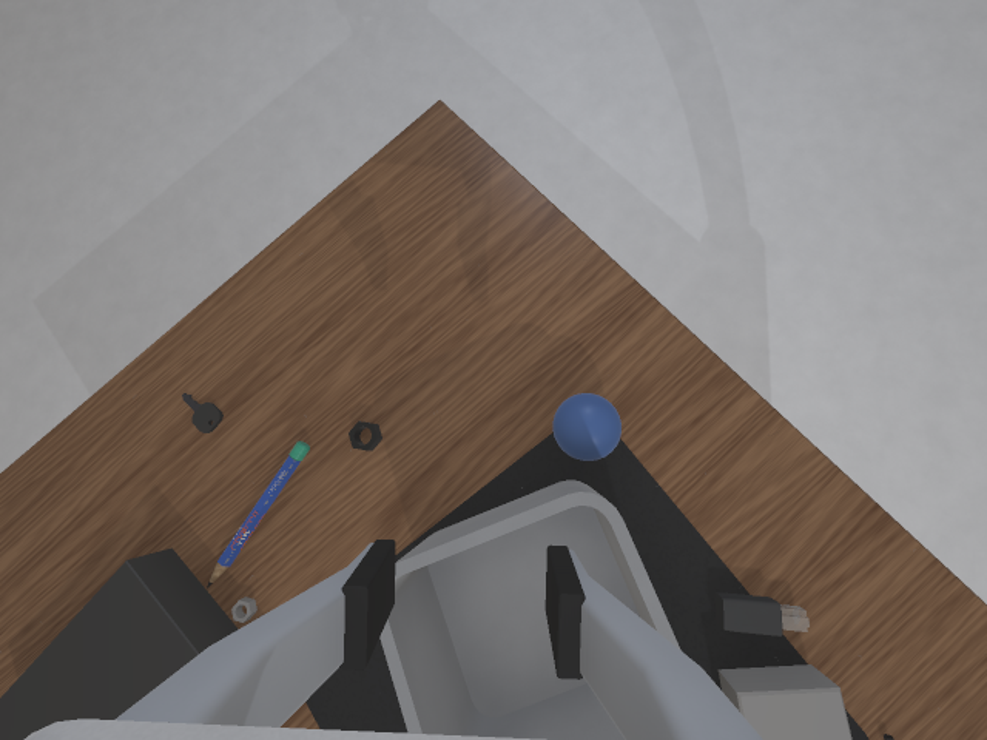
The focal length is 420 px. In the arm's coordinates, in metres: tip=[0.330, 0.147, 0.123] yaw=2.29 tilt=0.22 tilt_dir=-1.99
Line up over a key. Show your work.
Key: pixel (204, 415)
Where the gripper would land: (500, 520)
Gap right in the picture ≈ -0.229 m
Gap up in the picture ≈ 0.066 m
Picture right, in the arm's axes = (cos(yaw), sin(yaw)) = (cos(2.29), sin(2.29)) = (-0.659, 0.752)
Picture up, in the arm's axes = (-sin(yaw), cos(yaw)) = (-0.752, -0.659)
Move = gap right × picture right + gap up × picture up = -0.229 × (-0.659, 0.752) + 0.066 × (-0.752, -0.659) = (0.101, -0.216) m
New position = tip + move = (0.330, 0.147) + (0.101, -0.216) = (0.431, -0.069) m
Distance to move = √(0.101² + (-0.216)²) = 0.238 m
Already lined up (within 0.02 m)? 0.238 ≥ 0.02, so no
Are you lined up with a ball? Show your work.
Ball: pixel (586, 427)
Where the gripper would land: (500, 520)
Gap right in the picture ≈ 0.053 m
Gap up in the picture ≈ 0.060 m
Picture right, in the arm's axes = (cos(yaw), sin(yaw)) = (cos(2.29), sin(2.29)) = (-0.659, 0.752)
Picture up, in the arm's axes = (-sin(yaw), cos(yaw)) = (-0.752, -0.659)
Move = gap right × picture right + gap up × picture up = 0.053 × (-0.659, 0.752) + 0.060 × (-0.752, -0.659) = (-0.080, 0.000) m
New position = tip + move = (0.330, 0.147) + (-0.080, 0.000) = (0.250, 0.147) m
Distance to move = √((-0.080)² + 0.000²) = 0.080 m
Lined up (within 0.02 m)? 0.080 ≥ 0.02, so no
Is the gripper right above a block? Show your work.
Block: pixel (787, 702)
Where the gripper would land: (500, 520)
Gap right in the picture ≈ 0.157 m
Gap up in the picture ≈ -0.082 m
Picture right, in the arm's axes = (cos(yaw), sin(yaw)) = (cos(2.29), sin(2.29)) = (-0.659, 0.752)
Picture up, in the arm's axes = (-sin(yaw), cos(yaw)) = (-0.752, -0.659)
Move = gap right × picture right + gap up × picture up = 0.157 × (-0.659, 0.752) + (-0.082) × (-0.752, -0.659) = (-0.042, 0.172) m
New position = tip + move = (0.330, 0.147) + (-0.042, 0.172) = (0.288, 0.319) m
Distance to move = √((-0.042)² + 0.172²) = 0.177 m
Lined up (within 0.02 m)? 0.177 ≥ 0.02, so no
